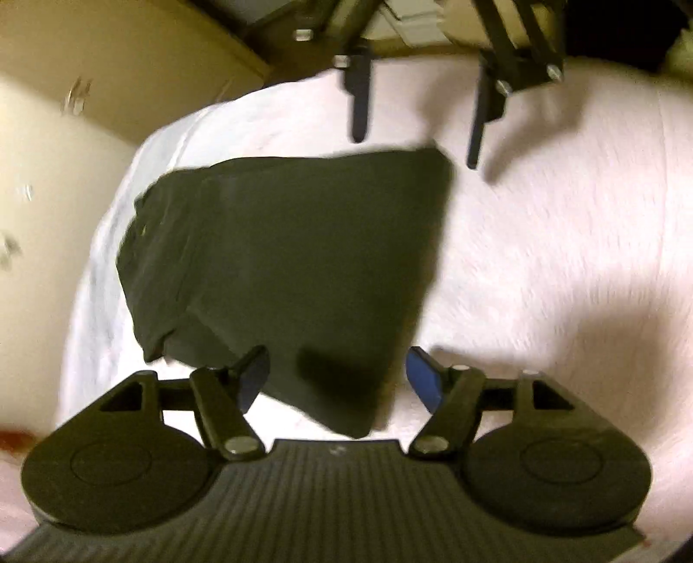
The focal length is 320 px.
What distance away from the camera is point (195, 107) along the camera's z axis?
1552 millimetres

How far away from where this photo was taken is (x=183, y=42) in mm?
1314

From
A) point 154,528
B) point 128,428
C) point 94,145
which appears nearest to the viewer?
point 154,528

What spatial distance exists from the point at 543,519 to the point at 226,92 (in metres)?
2.172

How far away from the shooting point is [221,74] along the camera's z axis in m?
1.585

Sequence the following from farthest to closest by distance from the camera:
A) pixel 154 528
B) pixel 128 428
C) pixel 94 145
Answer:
pixel 94 145
pixel 128 428
pixel 154 528

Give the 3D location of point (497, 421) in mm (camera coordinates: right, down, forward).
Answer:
(88, 79, 160)

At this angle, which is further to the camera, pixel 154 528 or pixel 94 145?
pixel 94 145

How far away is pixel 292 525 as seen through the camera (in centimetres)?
4.1

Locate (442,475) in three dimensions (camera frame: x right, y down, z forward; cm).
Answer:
(1.9, 3.6, 5.2)

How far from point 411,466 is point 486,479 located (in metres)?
0.015

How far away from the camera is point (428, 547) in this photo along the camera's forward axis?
0.119 feet

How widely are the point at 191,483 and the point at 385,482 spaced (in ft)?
0.118

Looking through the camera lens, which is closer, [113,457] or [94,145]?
[113,457]

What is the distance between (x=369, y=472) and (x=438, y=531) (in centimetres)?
1.9

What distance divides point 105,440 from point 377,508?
59 mm

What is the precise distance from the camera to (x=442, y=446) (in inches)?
2.41

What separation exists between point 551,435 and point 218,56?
2.207m

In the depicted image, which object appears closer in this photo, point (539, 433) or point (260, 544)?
point (260, 544)

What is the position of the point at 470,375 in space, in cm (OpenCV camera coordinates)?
(4.1, 3.0, 9.9)

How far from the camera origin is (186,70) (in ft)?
4.637

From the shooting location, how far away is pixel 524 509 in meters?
0.040

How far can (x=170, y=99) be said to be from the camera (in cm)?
142.6
